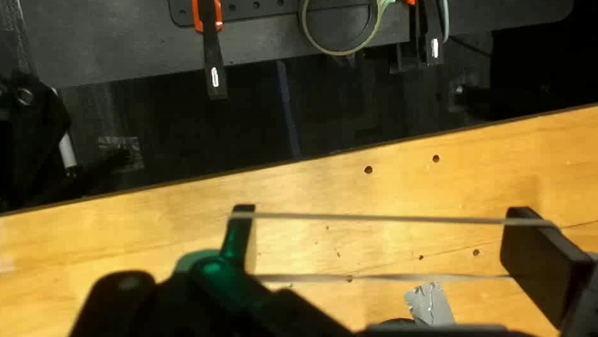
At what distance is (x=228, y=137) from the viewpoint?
58.65 inches

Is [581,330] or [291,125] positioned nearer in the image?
[581,330]

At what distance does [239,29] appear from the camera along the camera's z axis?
493 mm

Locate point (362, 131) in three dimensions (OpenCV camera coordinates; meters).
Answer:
(0.210, -0.124, 1.552)

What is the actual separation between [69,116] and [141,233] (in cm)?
107.0

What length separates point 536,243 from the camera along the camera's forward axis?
14.1cm

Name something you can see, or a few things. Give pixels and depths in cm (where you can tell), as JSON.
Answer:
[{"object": "tape roll", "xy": [339, 14], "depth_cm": 50.3}, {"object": "elastic band", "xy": [367, 217]}]

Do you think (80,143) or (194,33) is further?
(80,143)

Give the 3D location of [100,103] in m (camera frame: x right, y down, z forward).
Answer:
(-0.609, -0.198, 1.417)

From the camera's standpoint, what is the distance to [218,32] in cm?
48.9

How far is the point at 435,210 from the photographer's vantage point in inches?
21.79

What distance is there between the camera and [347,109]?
60.04 inches

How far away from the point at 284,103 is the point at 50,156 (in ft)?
2.379

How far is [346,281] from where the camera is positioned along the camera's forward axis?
0.557 metres

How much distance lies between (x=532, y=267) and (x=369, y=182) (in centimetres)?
39.4

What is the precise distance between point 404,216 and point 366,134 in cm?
103.2

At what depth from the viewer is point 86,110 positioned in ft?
4.651

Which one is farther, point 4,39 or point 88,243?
point 4,39
